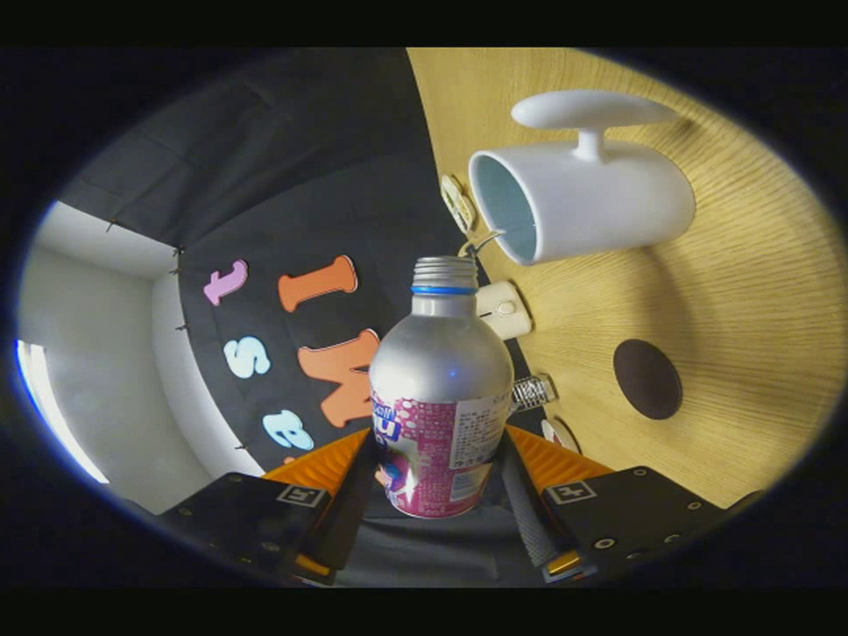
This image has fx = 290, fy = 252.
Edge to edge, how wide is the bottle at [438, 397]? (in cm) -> 5.8 centimeters.
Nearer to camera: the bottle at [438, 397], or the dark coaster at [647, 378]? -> The bottle.
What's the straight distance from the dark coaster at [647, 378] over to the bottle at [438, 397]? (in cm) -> 20.4 centimeters.
